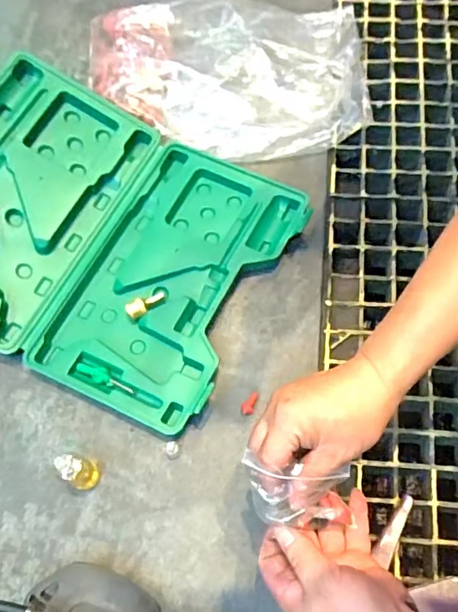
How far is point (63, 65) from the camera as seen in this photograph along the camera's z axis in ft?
2.651

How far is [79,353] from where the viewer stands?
56.3 centimetres

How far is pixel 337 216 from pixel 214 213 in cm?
15.2

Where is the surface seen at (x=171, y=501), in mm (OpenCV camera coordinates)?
(-59, 205, 491)

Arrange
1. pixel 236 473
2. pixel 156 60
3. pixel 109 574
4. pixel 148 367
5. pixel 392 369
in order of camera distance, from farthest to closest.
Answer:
pixel 156 60
pixel 148 367
pixel 236 473
pixel 109 574
pixel 392 369

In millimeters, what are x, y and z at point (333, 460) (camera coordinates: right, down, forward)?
(77, 114, 345)

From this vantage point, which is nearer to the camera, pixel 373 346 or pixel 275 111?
pixel 373 346

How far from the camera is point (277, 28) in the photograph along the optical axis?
2.600ft

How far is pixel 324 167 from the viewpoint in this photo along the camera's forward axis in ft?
2.288

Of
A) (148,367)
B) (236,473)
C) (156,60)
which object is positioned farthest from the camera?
(156,60)

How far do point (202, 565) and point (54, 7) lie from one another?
0.800m

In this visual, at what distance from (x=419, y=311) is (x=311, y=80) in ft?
1.665

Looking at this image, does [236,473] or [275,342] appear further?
[275,342]

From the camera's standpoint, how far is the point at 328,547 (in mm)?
356

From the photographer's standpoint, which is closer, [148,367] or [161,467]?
[161,467]

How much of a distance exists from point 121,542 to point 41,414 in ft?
0.553

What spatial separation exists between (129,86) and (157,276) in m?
0.260

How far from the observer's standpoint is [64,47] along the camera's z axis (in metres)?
0.815

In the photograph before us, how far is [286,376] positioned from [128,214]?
28.0 centimetres

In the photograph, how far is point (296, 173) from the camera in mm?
698

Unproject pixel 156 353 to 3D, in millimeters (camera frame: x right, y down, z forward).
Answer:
(-79, 59, 568)

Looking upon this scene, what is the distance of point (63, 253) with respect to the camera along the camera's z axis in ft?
2.079

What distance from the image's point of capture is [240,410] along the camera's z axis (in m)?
0.533
